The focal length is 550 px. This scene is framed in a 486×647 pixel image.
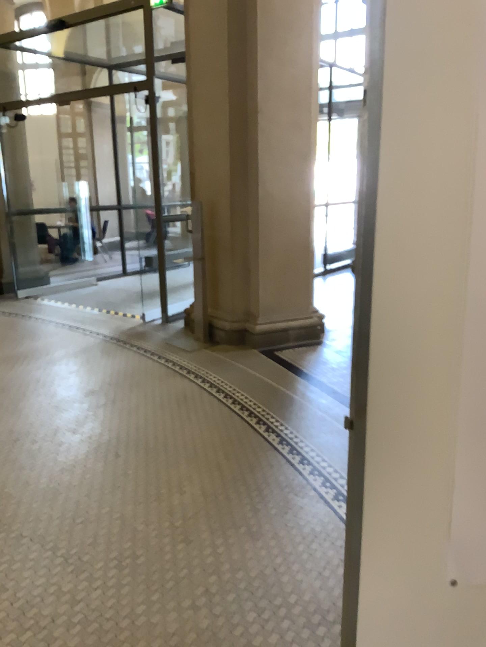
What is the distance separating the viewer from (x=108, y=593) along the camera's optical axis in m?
2.06

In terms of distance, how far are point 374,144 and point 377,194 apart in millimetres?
87

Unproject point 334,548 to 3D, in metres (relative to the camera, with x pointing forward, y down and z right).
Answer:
(2.29, 0.96, 0.38)

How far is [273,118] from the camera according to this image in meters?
4.87

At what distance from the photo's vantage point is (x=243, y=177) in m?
4.83

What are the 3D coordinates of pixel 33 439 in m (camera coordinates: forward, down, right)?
(3.29, 0.71, -1.27)

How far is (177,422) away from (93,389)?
90cm

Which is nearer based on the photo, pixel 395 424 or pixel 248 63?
pixel 395 424

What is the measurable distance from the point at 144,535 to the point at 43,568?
0.42 m

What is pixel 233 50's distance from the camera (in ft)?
15.2

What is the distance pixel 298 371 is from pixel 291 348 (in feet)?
1.77

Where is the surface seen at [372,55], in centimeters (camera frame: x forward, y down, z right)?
(90, -44, 21)

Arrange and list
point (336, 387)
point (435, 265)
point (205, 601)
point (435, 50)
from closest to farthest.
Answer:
point (435, 50) → point (435, 265) → point (205, 601) → point (336, 387)

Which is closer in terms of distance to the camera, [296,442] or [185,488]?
[185,488]

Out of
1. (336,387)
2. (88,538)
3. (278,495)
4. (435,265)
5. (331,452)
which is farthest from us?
(336,387)

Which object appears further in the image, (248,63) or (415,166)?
(248,63)

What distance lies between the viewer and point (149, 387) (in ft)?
13.7

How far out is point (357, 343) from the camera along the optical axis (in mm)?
1018

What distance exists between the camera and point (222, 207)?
498 centimetres

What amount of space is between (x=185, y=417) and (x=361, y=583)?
2.55 meters

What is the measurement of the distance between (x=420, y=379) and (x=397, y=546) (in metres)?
0.38

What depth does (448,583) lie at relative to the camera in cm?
121

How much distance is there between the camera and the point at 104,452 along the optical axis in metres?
3.13
